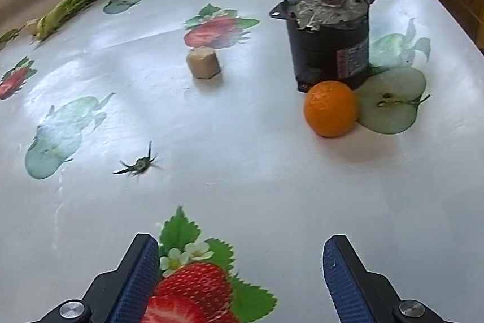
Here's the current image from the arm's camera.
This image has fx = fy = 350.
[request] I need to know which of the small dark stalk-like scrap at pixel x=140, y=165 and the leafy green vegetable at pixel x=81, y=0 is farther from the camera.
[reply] leafy green vegetable
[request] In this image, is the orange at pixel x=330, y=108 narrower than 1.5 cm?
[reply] no
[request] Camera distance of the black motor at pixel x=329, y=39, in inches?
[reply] 8.1
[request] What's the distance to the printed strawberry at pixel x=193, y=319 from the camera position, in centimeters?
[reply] 16.0
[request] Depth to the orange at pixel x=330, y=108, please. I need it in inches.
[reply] 7.9
